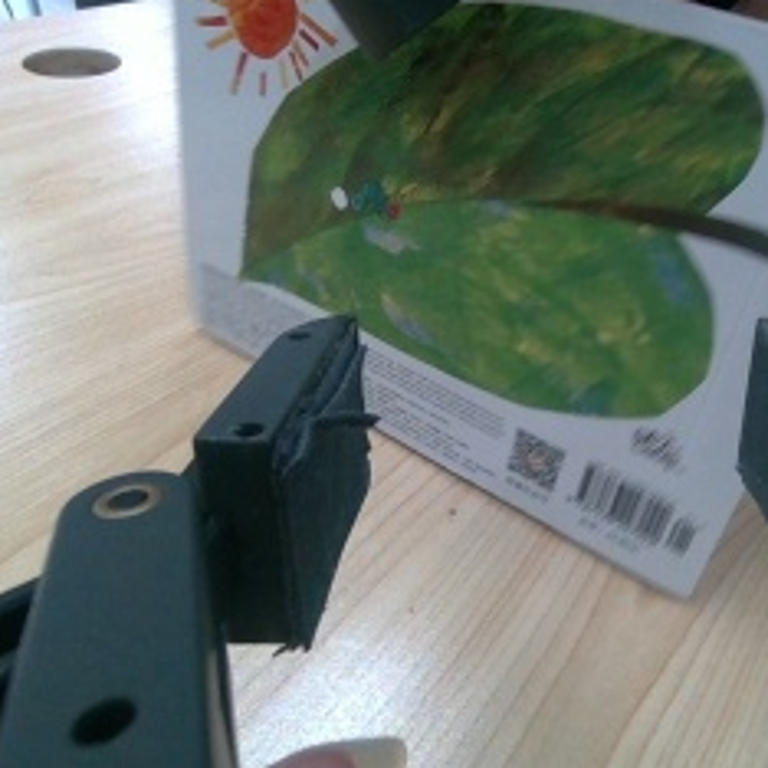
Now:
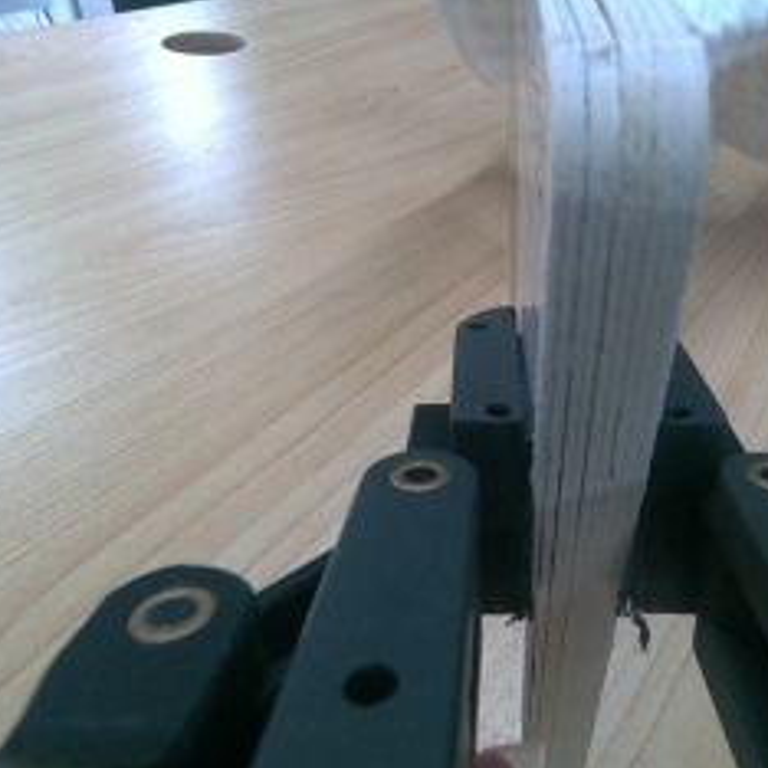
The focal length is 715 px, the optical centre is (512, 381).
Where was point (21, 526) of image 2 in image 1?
out of view
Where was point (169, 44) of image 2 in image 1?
[30, 63]
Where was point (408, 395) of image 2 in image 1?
hidden
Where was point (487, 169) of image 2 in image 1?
hidden
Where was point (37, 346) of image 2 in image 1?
out of view
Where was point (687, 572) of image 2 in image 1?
on the gripper
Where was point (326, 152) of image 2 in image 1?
[165, 204]
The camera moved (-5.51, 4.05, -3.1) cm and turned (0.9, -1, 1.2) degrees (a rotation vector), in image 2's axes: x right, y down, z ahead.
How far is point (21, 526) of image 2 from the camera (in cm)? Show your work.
Same point in image 1: out of view, so can't triangulate
Depth by eye ≈ 16.4 cm
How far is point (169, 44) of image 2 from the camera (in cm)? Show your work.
Same point in image 1: (30, 63)
Lens distortion: small
Without the rotation = (30, 63) rotated by (-0.9, 1, -1.2) degrees = (45, 90)
Shift in x = 45 - 169 = -124 px
Pixels from centre = 45 - 512 = -467 px
Depth = (focal length * move right - pixels from centre * move ahead) / shift = (715 * (-5.51) - (-467) * (-3.1)) / (-124) = (-3939.65 - 1447.7) / (-124) = -5387.35 / (-124) = 43.4 cm
